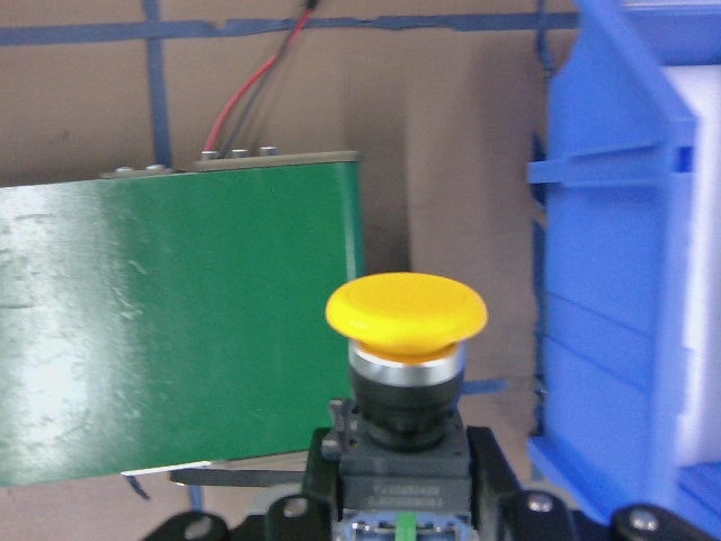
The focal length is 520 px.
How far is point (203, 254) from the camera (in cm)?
27.7
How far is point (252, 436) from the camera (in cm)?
29.3
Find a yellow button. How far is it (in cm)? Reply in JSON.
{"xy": [403, 316], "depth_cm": 13.1}
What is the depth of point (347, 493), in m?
0.129
